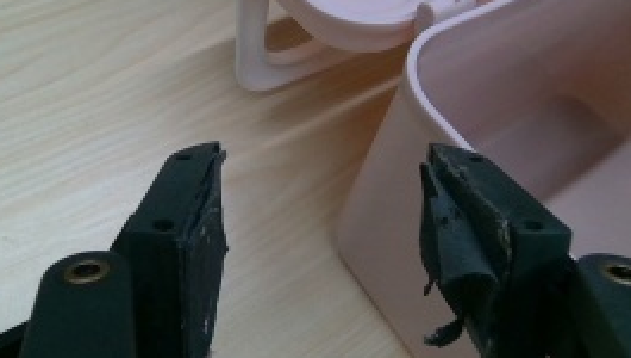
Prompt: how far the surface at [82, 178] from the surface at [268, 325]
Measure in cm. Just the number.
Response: 11.9

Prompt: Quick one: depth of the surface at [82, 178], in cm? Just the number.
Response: 25.5

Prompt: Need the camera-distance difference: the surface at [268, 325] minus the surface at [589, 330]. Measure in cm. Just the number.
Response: 17.0

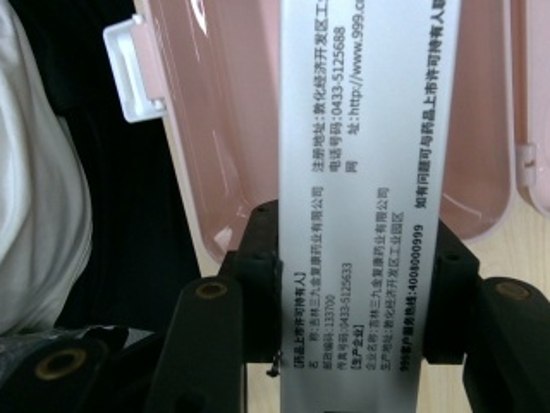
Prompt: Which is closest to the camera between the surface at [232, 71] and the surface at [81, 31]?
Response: surface at [232, 71]

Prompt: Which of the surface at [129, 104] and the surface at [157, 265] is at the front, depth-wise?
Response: surface at [129, 104]

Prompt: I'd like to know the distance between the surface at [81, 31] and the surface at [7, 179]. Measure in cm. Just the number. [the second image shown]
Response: 15.3

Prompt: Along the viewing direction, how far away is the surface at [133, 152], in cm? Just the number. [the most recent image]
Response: 37.4

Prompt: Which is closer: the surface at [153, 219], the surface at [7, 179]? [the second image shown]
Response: surface at [7, 179]

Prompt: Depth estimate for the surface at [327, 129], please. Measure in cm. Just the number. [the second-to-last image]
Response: 29.8

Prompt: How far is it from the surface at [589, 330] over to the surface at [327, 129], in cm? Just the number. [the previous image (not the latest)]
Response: 23.8

